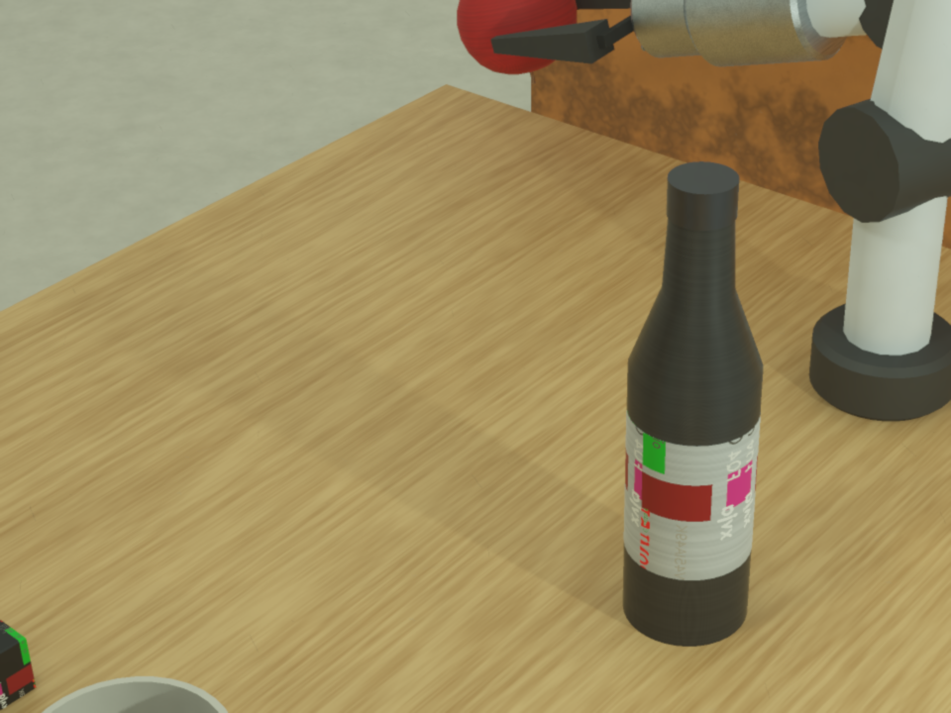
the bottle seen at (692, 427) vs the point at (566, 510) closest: The bottle seen at (692, 427).
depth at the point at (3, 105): 3362 millimeters.
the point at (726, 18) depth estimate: 1139 millimeters.
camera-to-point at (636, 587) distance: 887 millimeters.
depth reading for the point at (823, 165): 1002 millimeters.
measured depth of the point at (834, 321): 1064 millimeters.
